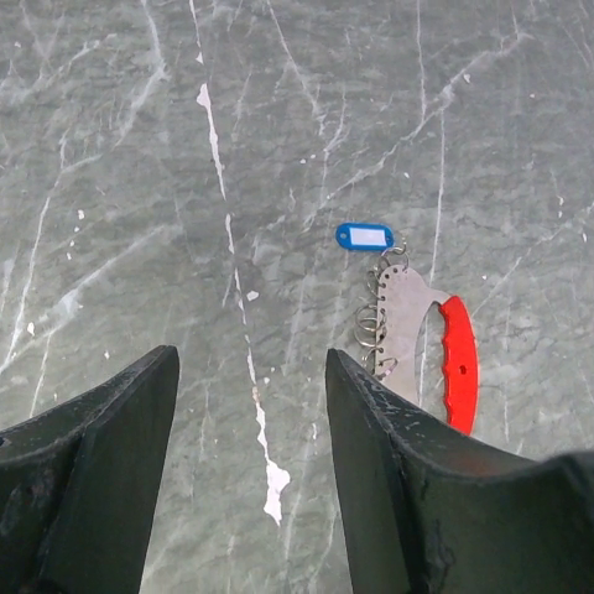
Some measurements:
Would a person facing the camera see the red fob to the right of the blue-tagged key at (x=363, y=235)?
No

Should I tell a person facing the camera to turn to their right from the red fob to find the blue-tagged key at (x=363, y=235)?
Yes

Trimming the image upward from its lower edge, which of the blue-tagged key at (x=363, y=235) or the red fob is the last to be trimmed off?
The blue-tagged key

